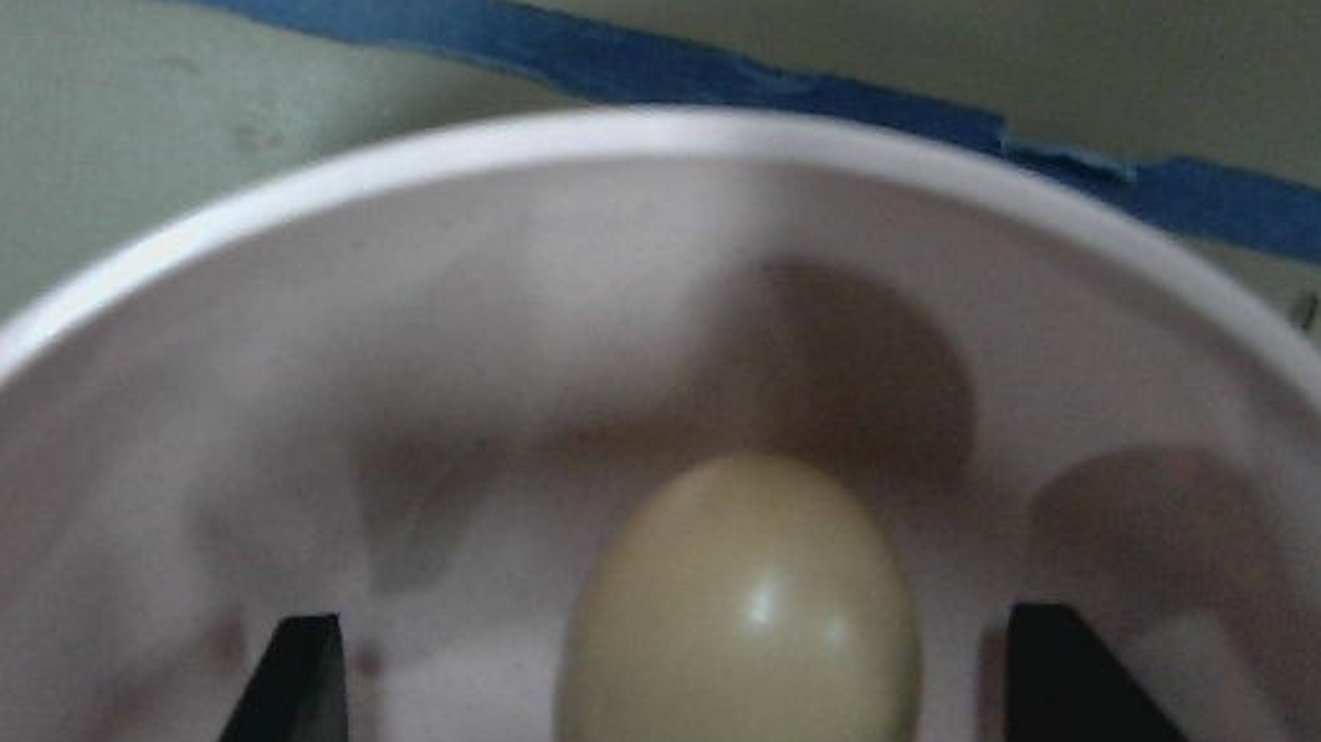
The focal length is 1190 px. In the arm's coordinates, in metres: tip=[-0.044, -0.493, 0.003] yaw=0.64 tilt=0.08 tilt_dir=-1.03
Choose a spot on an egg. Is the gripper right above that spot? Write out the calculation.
Egg: at (741, 656)
Where the gripper would land: (667, 652)
Error right in the picture ≈ 0.006 m
Error up in the picture ≈ 0.015 m
Picture right, in the arm's axes = (cos(yaw), sin(yaw)) = (cos(0.64), sin(0.64)) = (0.802, 0.597)
Picture up, in the arm's axes = (-sin(yaw), cos(yaw)) = (-0.597, 0.802)
Move = error right * picture right + error up * picture up = 0.006 * (0.802, 0.597) + 0.015 * (-0.597, 0.802) = (-0.004, 0.016) m
Goal = tip + move = (-0.044, -0.493) + (-0.004, 0.016) = (-0.048, -0.477) m
Distance to move = sqrt((-0.004)^2 + 0.016^2) = 0.016 m
Lined up (within 0.02 m)? 0.016 < 0.02, so yes
